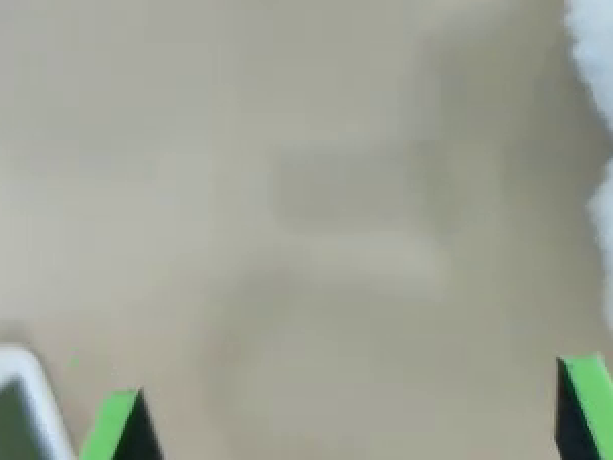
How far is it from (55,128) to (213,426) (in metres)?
0.156

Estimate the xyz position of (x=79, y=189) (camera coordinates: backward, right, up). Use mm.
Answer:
(-327, -104, 18)

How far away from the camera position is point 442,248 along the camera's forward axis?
0.942 ft

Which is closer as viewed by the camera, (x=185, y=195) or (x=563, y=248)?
(x=563, y=248)

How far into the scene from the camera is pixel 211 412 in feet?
1.101

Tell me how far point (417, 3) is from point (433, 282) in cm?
11.0

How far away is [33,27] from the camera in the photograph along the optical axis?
1.035 ft

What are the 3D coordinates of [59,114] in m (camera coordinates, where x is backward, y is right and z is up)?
(-0.321, -0.113, 0.052)

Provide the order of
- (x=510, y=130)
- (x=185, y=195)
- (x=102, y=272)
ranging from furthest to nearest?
(x=102, y=272), (x=185, y=195), (x=510, y=130)

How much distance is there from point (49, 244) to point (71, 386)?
0.243ft

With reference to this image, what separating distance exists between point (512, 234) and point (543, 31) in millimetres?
79

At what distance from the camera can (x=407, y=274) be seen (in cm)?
29.4

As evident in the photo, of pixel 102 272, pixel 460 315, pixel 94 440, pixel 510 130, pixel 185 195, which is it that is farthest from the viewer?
pixel 102 272

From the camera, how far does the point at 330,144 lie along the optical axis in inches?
11.39

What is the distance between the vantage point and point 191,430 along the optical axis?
1.120 ft

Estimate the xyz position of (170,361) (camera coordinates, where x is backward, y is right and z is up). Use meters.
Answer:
(-0.335, -0.063, -0.061)

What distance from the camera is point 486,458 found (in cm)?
30.4

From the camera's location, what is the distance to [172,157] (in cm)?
31.0

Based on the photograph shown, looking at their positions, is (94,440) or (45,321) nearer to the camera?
(94,440)

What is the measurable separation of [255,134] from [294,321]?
8.0cm

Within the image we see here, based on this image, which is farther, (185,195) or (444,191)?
(185,195)

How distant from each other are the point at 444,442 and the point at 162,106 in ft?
0.618

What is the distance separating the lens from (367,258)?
296 mm
